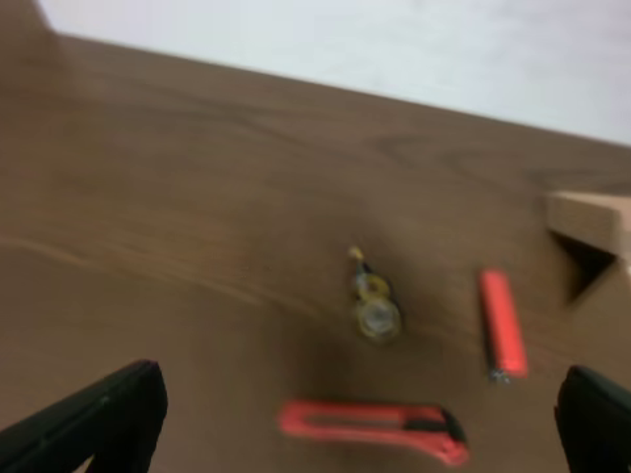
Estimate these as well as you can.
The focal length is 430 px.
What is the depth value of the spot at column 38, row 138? Roughly 536 millimeters
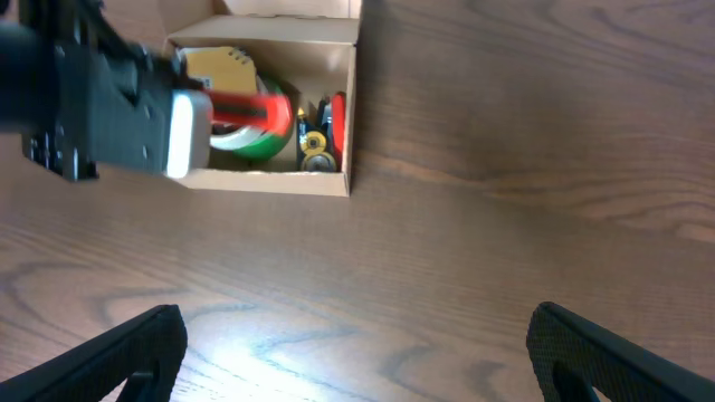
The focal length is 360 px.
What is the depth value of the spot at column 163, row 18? Roughly 364 millimeters
